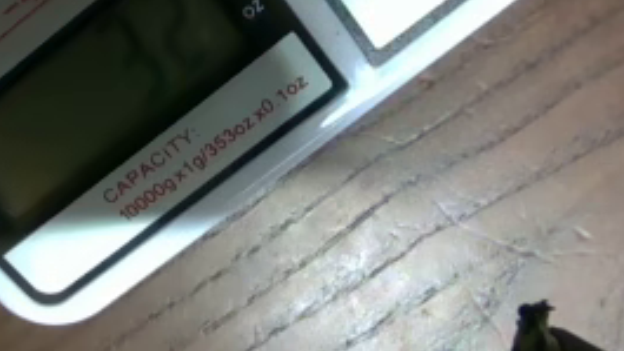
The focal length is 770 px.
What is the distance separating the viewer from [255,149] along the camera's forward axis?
0.135 m

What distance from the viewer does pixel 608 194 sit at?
0.168 meters

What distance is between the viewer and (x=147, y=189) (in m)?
0.133

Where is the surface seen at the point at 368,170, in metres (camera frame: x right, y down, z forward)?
(0.010, -0.001, 0.158)

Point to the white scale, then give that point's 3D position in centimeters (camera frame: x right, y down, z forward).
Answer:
(78, 100), at (-3.9, -1.2, 12.4)

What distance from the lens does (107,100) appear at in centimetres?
12.5

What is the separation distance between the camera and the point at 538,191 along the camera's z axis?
16.5 cm

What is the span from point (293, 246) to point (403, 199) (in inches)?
0.94

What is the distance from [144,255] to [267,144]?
0.030 m

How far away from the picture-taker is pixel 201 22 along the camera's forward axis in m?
0.125

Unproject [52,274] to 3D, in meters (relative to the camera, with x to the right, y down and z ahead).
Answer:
(-0.047, 0.018, 0.134)

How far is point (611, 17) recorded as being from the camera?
0.157m

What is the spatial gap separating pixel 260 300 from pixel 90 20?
0.231 feet

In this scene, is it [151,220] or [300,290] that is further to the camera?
[300,290]

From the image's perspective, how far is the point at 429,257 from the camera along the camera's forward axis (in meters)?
0.165

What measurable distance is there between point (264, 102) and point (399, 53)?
25mm

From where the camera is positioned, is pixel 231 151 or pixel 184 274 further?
pixel 184 274
